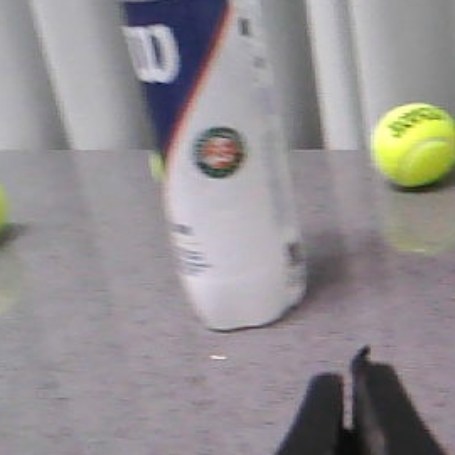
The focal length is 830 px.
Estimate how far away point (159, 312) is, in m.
0.536
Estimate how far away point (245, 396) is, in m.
0.427
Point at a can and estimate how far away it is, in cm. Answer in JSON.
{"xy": [196, 44], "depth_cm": 41.2}
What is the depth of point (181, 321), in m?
0.518
